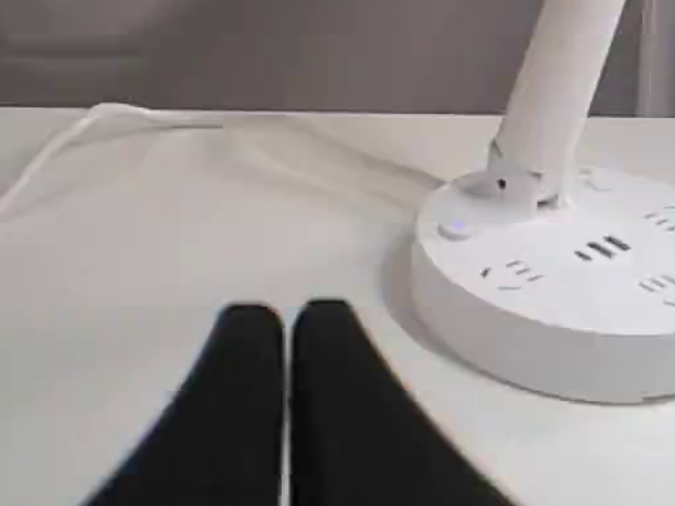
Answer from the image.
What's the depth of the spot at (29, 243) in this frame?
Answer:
~56.1cm.
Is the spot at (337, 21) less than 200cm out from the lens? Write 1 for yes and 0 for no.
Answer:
1
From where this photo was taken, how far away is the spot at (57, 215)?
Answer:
~58.4cm.
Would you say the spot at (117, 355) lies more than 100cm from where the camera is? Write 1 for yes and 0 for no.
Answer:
0
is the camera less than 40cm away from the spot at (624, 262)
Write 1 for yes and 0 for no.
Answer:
0
